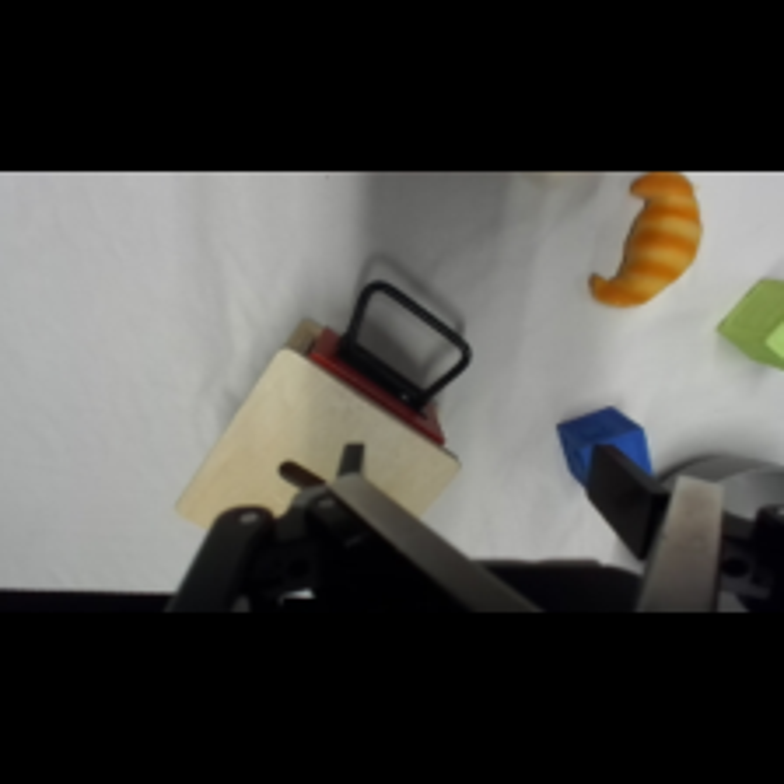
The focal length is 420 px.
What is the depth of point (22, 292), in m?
0.363
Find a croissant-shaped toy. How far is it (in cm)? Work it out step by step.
Pixel: (663, 243)
Edges: (631, 234), (692, 261)
Apparent span = √((692 - 631)² + (261 - 234)²) = 67 px
Physical span ≈ 5.2 cm
Distance = focal length × physical span / apparent span = 420 × 5.2 / 67 = 32.6 cm
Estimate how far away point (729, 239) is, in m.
0.373
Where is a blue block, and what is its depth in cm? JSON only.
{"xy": [582, 435], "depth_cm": 39.6}
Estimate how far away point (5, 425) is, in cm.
40.1
